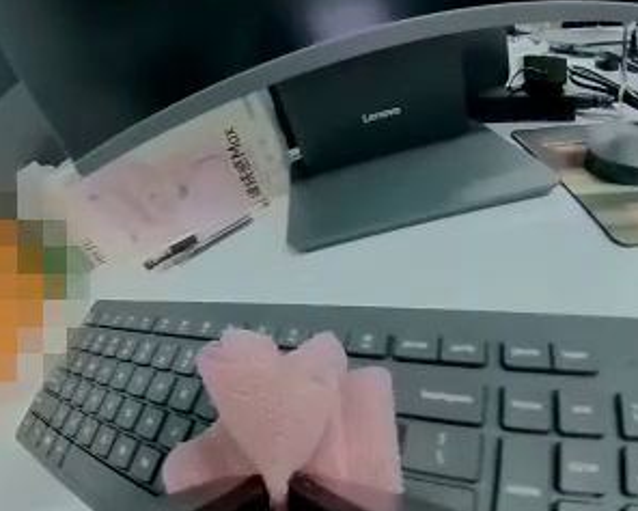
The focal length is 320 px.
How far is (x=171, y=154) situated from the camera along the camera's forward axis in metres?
0.309

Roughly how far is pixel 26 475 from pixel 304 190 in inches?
13.24

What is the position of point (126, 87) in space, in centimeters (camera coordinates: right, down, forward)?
(-14.4, -13.7, 22.1)

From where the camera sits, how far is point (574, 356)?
4.03 inches

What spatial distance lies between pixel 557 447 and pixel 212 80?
11.17 inches

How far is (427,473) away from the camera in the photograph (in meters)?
0.090

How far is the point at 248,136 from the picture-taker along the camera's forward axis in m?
0.318

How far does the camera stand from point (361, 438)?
3.93 inches

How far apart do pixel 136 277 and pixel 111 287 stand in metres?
0.038

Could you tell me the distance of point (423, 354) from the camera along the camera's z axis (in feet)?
0.401

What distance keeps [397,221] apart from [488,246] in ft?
0.217

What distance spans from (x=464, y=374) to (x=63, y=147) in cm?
33.7

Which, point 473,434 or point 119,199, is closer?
point 473,434

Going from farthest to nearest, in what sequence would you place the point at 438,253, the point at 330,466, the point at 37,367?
the point at 37,367 > the point at 438,253 > the point at 330,466

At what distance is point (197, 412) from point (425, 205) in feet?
0.681

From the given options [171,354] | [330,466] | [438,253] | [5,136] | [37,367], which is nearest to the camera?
[330,466]

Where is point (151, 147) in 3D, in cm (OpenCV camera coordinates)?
(-16.2, -11.3, 30.0)

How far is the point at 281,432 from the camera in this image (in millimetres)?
92

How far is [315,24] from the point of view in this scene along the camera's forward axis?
212mm

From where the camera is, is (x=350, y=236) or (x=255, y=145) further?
(x=255, y=145)

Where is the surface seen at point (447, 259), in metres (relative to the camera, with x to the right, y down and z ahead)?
(0.080, 0.001, 0.202)

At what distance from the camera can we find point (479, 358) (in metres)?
0.114
